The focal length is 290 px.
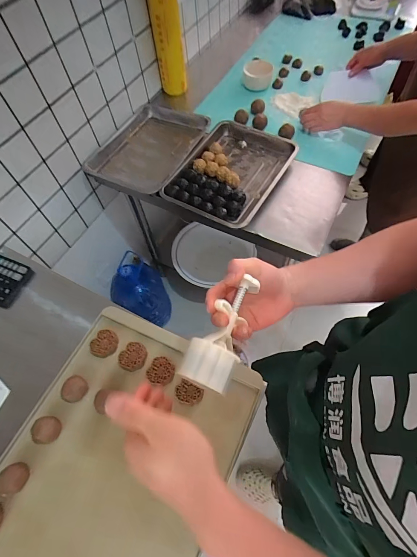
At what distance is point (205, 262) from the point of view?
1394mm

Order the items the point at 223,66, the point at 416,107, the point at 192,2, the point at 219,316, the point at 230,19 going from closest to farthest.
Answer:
1. the point at 219,316
2. the point at 416,107
3. the point at 192,2
4. the point at 230,19
5. the point at 223,66

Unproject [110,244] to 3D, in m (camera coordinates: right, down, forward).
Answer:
(-0.412, -0.140, 1.225)

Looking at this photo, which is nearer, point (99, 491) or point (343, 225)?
point (99, 491)

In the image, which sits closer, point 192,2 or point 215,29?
point 192,2

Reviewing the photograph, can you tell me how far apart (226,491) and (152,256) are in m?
1.227

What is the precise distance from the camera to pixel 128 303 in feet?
3.912

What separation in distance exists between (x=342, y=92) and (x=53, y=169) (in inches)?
36.60

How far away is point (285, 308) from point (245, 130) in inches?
26.54

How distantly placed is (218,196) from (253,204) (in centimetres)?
10.2

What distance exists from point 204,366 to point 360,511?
0.668 feet

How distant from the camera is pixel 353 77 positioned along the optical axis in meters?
0.892

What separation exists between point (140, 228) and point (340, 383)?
108.5cm

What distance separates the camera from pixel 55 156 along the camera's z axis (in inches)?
32.67

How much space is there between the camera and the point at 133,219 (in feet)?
3.971

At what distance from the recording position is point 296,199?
31.60 inches

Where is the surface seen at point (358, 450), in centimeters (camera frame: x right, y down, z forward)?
(14.1, 16.2, 27.5)

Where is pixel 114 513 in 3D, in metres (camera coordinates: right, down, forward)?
(-0.169, 0.423, 0.527)

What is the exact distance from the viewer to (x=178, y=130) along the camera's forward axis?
0.971 meters

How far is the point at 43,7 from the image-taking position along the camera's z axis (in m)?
0.724

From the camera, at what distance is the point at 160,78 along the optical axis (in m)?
1.028

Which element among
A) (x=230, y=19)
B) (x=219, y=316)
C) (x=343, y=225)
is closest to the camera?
(x=219, y=316)

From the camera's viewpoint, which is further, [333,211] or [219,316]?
[333,211]
